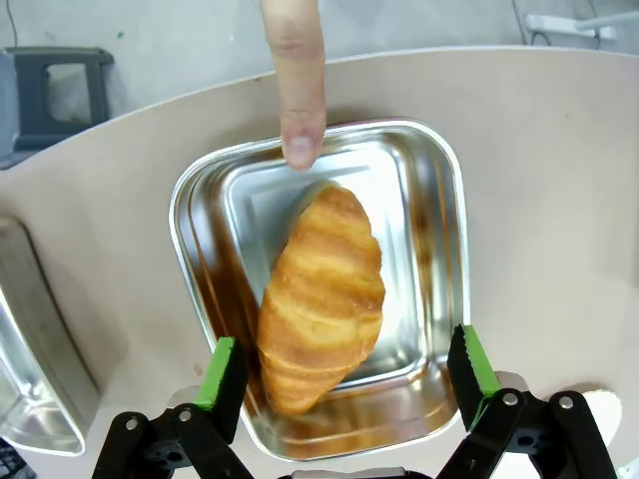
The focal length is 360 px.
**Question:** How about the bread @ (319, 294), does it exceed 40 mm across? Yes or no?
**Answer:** Yes.

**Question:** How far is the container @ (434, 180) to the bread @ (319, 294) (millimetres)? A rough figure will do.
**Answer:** 78 mm.

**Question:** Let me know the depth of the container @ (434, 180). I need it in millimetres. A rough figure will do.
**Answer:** 166 mm.

